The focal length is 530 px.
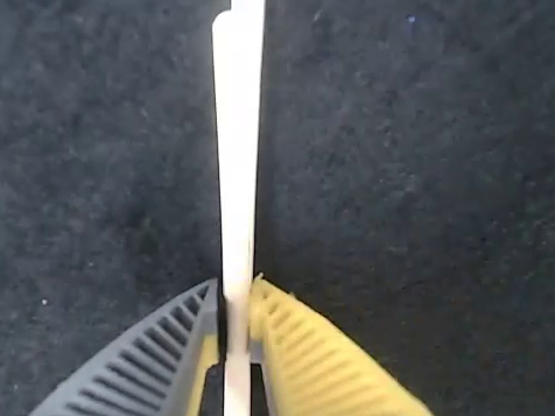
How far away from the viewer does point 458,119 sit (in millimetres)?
105

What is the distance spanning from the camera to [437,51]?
0.326 ft

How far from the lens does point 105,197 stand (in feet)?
0.35

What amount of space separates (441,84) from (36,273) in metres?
0.09

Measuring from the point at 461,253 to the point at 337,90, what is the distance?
0.149ft

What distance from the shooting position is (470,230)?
4.50 inches

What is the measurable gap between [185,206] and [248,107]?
2.4 cm

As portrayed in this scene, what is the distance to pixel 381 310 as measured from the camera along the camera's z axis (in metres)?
0.12

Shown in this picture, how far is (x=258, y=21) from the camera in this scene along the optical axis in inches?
3.78

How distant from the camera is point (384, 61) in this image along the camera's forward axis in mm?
100

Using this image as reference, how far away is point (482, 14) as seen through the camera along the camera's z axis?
97 millimetres

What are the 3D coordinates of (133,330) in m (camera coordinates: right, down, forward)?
(-0.028, 0.024, 0.104)

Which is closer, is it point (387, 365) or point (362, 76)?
point (362, 76)

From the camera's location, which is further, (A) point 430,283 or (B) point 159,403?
(A) point 430,283

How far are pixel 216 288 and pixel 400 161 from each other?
4.7 cm

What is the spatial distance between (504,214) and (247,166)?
54 millimetres

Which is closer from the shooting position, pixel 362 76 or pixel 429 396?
pixel 362 76

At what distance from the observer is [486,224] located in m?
0.11

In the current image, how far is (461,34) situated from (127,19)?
0.197ft

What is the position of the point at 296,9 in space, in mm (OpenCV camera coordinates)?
(3, -35, 95)

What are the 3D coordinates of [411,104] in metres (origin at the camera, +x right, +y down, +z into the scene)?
(0.025, -0.020, 0.103)
